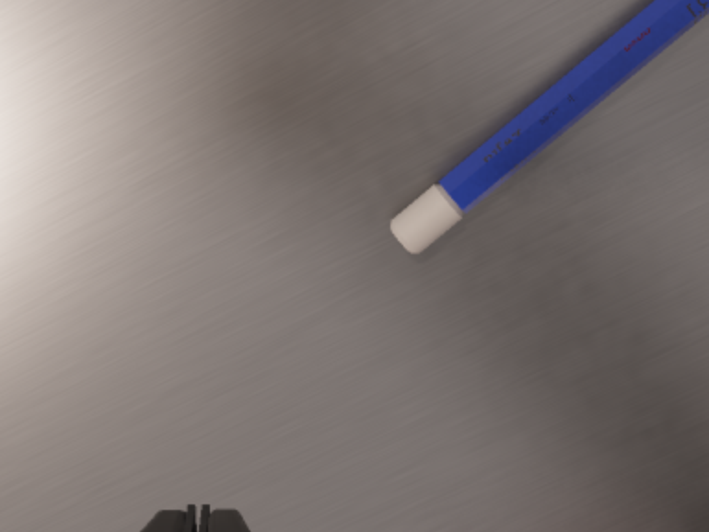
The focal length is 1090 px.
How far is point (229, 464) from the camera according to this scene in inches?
8.77

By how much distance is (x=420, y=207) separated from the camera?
201mm

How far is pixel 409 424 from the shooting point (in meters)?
0.22

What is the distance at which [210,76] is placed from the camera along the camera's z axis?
198 mm

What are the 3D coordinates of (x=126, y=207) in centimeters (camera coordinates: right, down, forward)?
(-4.3, -1.1, 20.5)

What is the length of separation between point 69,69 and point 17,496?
90 millimetres

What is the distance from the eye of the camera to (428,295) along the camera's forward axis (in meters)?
0.21

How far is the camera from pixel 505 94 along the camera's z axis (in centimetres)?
20.2

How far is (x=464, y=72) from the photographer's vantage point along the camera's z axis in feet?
0.66

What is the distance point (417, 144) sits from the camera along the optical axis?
8.04 inches

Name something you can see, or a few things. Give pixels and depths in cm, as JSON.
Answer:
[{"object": "pencil", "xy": [632, 48], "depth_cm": 19.4}]

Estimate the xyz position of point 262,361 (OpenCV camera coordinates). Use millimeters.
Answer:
(-18, 19, 216)
